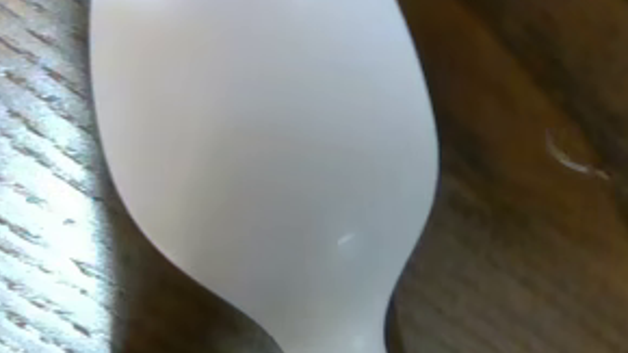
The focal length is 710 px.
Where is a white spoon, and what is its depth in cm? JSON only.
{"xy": [265, 102], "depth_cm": 7.5}
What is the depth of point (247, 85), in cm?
7.4
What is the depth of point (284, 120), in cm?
7.6
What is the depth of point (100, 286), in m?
0.087
